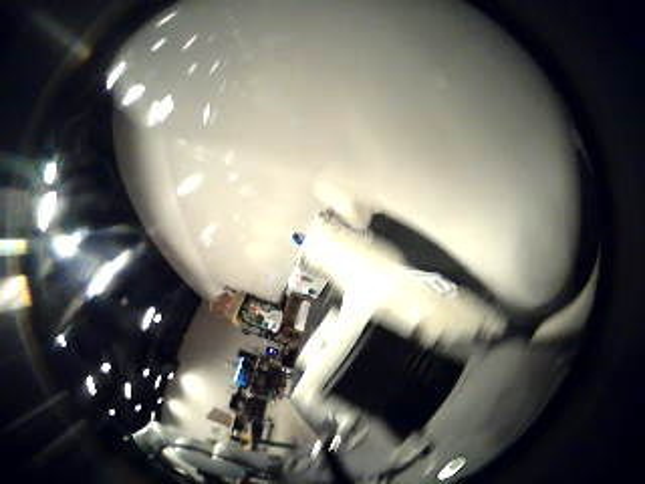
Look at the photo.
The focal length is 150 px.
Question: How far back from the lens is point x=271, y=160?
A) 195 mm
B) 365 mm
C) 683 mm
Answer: C) 683 mm

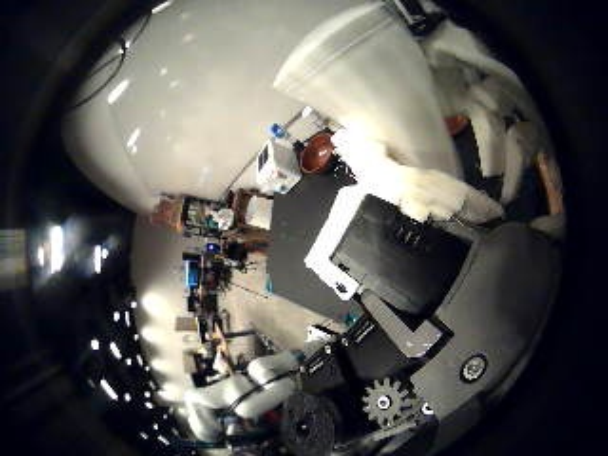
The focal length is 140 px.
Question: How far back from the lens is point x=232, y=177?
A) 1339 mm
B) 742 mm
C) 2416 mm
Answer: A) 1339 mm

